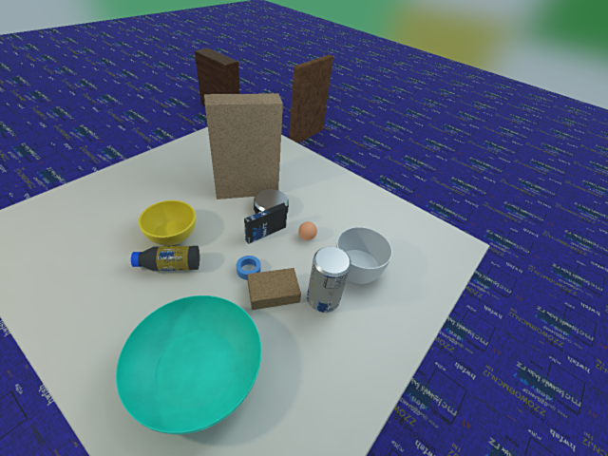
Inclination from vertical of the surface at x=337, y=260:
90°
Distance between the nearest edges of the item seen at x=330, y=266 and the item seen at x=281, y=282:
1.4cm
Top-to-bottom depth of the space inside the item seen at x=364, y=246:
6.2cm
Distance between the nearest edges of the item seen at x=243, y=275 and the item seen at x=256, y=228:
4.7cm
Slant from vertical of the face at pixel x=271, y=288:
90°
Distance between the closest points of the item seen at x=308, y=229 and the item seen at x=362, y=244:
6.0cm
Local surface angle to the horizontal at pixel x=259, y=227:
90°
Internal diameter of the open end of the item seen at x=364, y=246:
10.9cm
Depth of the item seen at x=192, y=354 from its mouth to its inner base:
4.7cm
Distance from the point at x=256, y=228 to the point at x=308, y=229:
11.2cm
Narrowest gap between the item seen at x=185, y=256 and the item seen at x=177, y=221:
1.1cm
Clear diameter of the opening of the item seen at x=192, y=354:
20.5cm
